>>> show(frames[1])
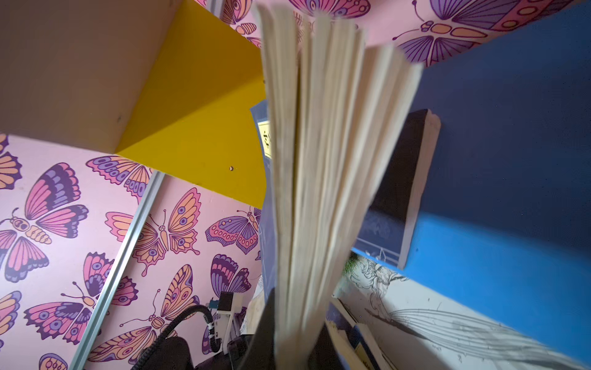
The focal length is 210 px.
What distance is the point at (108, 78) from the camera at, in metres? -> Approximately 0.165 m.
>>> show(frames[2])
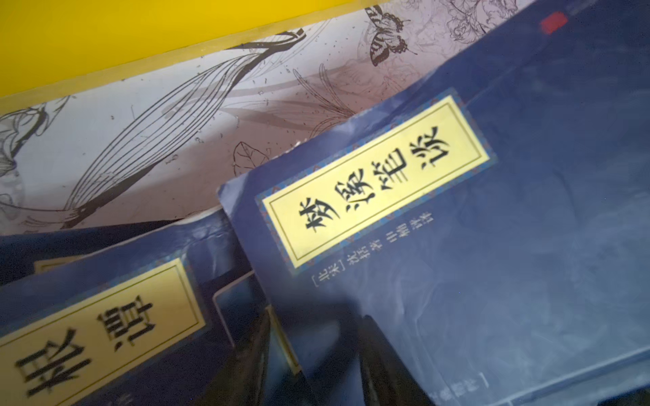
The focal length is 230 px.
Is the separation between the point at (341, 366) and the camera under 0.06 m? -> No.
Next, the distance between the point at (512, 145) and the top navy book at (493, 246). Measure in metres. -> Approximately 0.042 m.
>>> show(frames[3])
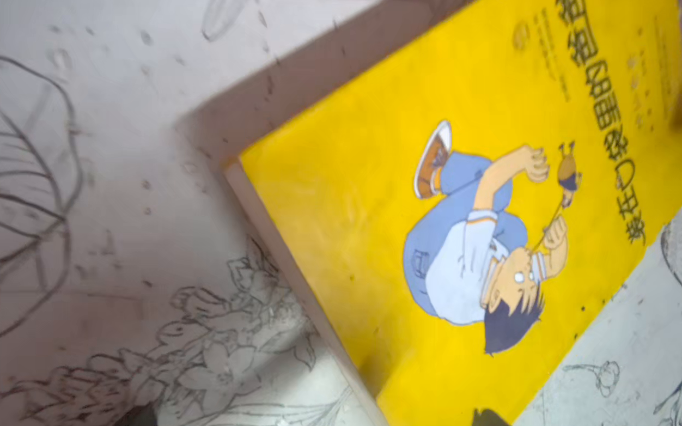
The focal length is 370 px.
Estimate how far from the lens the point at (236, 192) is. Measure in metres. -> Approximately 0.101 m.
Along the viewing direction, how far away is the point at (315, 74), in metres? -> Approximately 0.113 m.
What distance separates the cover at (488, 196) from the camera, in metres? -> Approximately 0.132 m.
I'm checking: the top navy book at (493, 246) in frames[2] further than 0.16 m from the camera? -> No.
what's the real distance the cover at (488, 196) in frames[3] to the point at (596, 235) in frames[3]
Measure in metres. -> Approximately 0.074 m.
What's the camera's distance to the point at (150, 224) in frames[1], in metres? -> Approximately 0.604 m.
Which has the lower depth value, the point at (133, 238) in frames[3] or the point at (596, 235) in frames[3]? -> The point at (133, 238) in frames[3].
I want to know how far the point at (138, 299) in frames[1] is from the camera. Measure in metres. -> Approximately 0.610 m.
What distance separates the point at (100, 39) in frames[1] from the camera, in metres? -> Approximately 0.137 m.
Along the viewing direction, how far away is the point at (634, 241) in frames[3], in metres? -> Approximately 0.188 m.
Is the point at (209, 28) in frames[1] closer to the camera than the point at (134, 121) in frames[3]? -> No.
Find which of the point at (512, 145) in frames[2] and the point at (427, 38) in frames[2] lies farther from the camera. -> The point at (427, 38) in frames[2].
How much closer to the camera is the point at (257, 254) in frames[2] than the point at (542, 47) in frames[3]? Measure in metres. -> 0.035 m.
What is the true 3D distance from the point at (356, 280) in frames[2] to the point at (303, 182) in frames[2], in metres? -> Approximately 0.047 m.
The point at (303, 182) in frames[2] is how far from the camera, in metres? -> Approximately 0.105 m.
